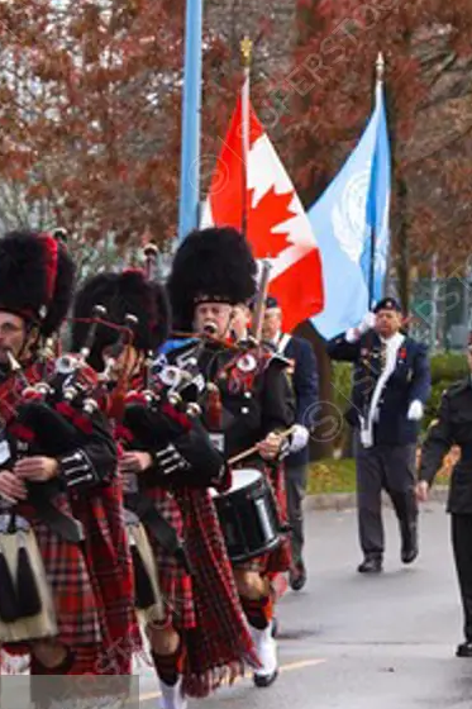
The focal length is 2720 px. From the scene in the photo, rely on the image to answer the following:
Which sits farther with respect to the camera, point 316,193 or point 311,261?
point 316,193

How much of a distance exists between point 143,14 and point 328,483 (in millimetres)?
6241

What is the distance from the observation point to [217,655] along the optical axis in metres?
10.1

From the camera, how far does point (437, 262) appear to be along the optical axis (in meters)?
51.0

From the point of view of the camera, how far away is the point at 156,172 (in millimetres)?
28630

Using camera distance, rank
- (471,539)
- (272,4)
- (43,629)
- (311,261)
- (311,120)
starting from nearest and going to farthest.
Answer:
(43,629), (471,539), (311,261), (311,120), (272,4)

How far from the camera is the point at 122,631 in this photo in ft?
30.7

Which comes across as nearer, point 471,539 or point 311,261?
point 471,539

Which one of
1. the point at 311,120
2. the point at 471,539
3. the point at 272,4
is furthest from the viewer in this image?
the point at 272,4

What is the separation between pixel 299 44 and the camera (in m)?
26.6

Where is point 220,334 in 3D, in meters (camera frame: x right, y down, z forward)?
(-0.06, -0.08, 11.42)

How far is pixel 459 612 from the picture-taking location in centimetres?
1502

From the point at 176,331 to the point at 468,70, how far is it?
2076cm

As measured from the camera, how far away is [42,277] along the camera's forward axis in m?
9.28

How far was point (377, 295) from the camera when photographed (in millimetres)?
20794

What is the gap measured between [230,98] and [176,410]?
18.1 m

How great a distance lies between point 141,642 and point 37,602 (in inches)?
28.6

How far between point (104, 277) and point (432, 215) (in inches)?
1247

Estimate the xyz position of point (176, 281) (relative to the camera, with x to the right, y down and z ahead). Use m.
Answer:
(-0.25, -0.31, 11.57)

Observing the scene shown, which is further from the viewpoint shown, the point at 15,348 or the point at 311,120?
the point at 311,120

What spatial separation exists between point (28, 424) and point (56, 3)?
64.7 ft

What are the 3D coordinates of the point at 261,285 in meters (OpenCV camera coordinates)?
(0.12, -0.33, 13.16)

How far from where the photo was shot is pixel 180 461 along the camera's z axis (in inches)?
386
